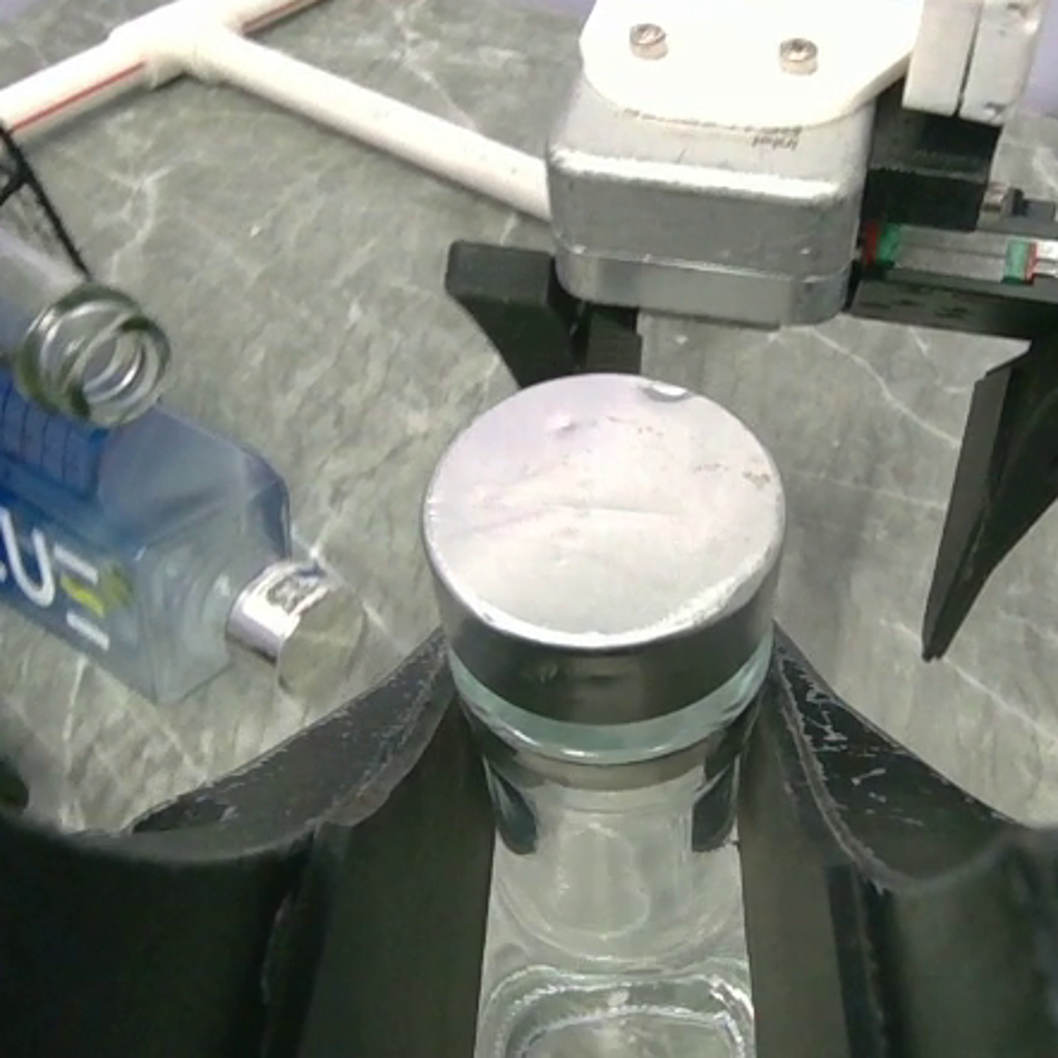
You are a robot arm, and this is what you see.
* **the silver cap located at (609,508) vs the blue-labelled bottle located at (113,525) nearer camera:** The silver cap
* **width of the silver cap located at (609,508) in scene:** 0.030m
